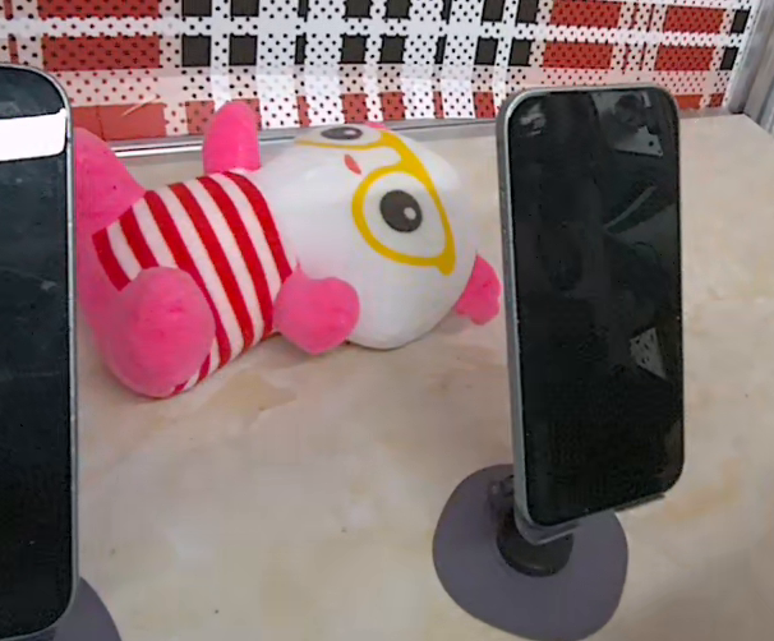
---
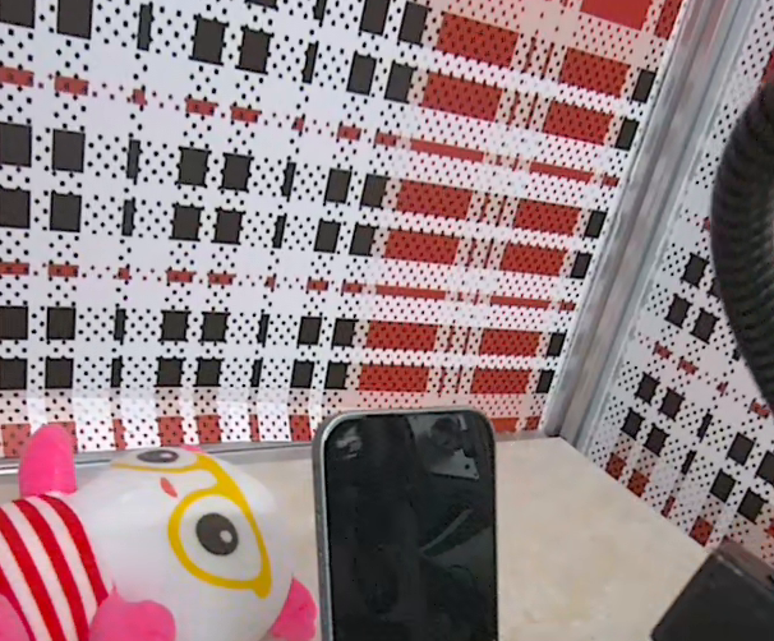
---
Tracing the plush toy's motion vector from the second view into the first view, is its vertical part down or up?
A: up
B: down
A

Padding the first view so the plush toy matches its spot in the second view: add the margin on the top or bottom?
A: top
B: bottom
A

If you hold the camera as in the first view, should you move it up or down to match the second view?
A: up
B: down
A

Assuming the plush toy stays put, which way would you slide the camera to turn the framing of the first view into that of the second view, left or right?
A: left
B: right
B

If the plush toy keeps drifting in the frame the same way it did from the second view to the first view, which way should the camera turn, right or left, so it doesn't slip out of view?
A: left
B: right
B

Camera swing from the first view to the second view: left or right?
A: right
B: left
A

